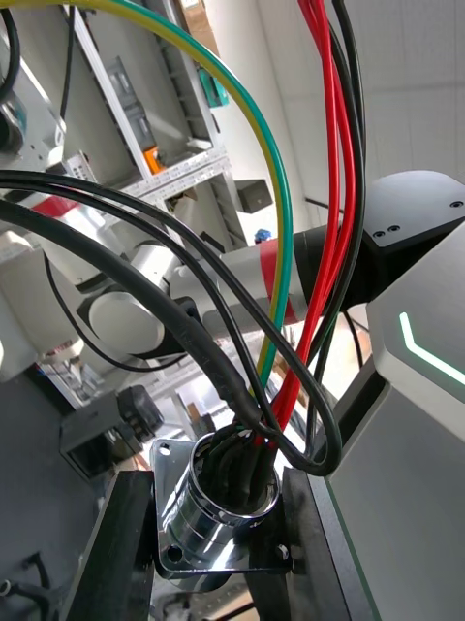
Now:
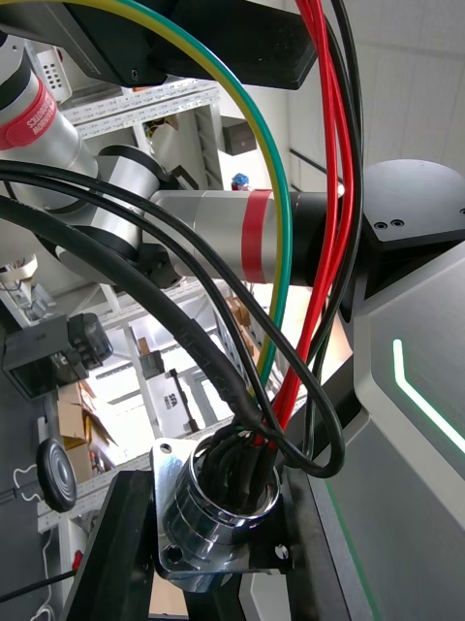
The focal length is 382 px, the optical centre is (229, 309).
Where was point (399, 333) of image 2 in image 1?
[404, 307]
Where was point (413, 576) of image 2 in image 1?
[453, 517]
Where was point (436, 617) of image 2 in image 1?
out of view
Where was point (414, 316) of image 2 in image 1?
[414, 291]
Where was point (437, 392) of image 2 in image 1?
[444, 347]
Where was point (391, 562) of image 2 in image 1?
[432, 509]
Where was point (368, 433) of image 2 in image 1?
[392, 400]
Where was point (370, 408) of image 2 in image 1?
[390, 377]
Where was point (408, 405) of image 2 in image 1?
[419, 363]
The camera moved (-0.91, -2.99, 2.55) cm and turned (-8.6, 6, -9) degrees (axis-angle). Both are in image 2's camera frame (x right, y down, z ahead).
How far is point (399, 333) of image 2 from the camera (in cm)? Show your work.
In image 1: (404, 307)
Lens distortion: small
Corrected for the turn = (404, 307) rotated by (8.6, -6, 9) degrees = (361, 274)
Shift in y = 274 - 333 = -59 px
Pixels from centre = 274 - 309 = -35 px
Depth = (focal length * move down - pixels from centre * move ahead) / shift = (382 * (-2.99) - (-35) * 2.55) / (-59) = (-1142.18 - (-89.25)) / (-59) = -1052.93 / (-59) = 17.8 cm
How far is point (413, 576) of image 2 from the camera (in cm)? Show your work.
In image 1: (453, 517)
Lens distortion: too large to triangulate
Depth: about 13.8 cm
